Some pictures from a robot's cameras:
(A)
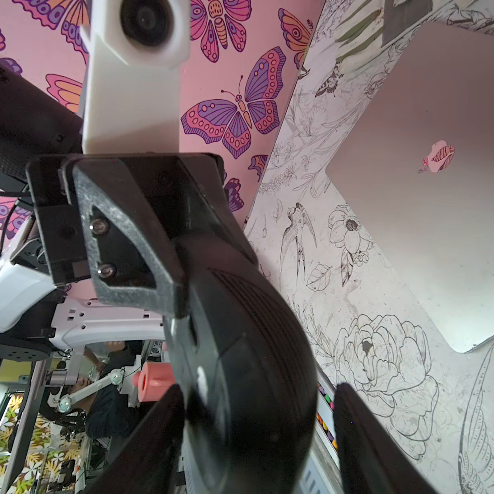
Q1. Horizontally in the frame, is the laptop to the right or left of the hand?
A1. right

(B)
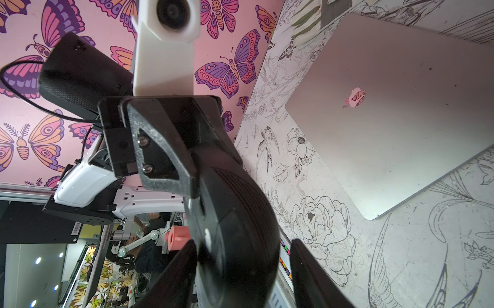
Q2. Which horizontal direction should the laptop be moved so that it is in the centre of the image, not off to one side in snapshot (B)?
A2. left

